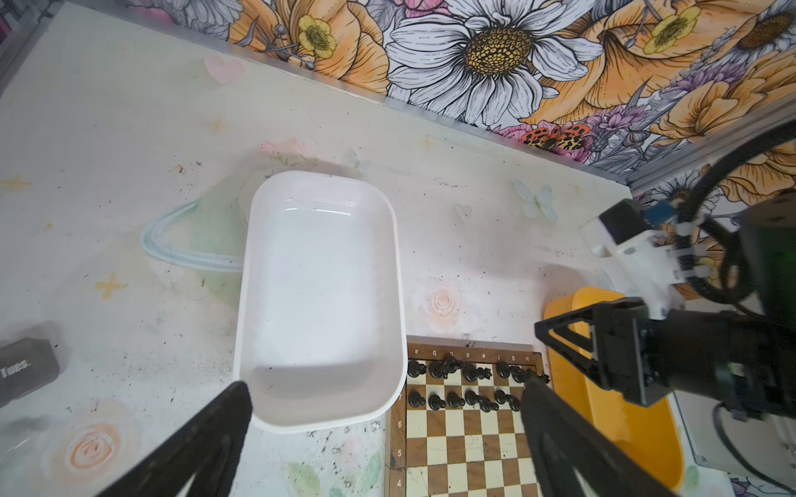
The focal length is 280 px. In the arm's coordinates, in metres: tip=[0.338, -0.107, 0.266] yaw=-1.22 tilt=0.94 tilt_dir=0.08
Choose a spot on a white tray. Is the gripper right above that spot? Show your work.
White tray: at (321, 334)
Going straight down, the gripper lands at: (306, 383)
Offset right in the picture ~ 0.012 m
Offset up in the picture ~ 0.049 m
Picture right, in the arm's axes = (cos(yaw), sin(yaw)) = (cos(-1.22), sin(-1.22)) = (0.344, -0.939)
Picture up, in the arm's axes = (-sin(yaw), cos(yaw)) = (0.939, 0.344)
Move = offset right * picture right + offset up * picture up = 0.012 * (0.344, -0.939) + 0.049 * (0.939, 0.344) = (0.050, 0.006) m
Goal = tip + move = (0.338, -0.107) + (0.050, 0.006) = (0.388, -0.101) m
Length of the move = sqrt(0.050**2 + 0.006**2) = 0.050 m
Lined up (within 0.02 m)? 0.050 >= 0.02, so no
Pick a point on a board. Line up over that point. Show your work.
Board: at (457, 452)
Going straight down, the gripper lands at: (306, 383)
Offset right in the picture ~ 0.179 m
Offset up in the picture ~ -0.072 m
Picture right, in the arm's axes = (cos(yaw), sin(yaw)) = (cos(-1.22), sin(-1.22)) = (0.344, -0.939)
Picture up, in the arm's axes = (-sin(yaw), cos(yaw)) = (0.939, 0.344)
Move = offset right * picture right + offset up * picture up = 0.179 * (0.344, -0.939) + (-0.072) * (0.939, 0.344) = (-0.006, -0.193) m
Goal = tip + move = (0.338, -0.107) + (-0.006, -0.193) = (0.332, -0.300) m
Length of the move = sqrt((-0.006)**2 + (-0.193)**2) = 0.193 m
Already lined up (within 0.02 m)? 0.193 >= 0.02, so no
